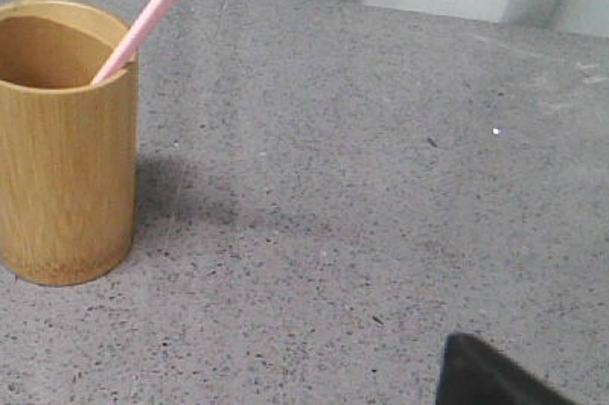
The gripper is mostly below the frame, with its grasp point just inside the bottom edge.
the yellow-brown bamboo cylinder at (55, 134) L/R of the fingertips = Left.
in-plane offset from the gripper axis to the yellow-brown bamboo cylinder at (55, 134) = Left 6.9 cm, down 2.1 cm.
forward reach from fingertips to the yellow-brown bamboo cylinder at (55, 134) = 22.1 cm.
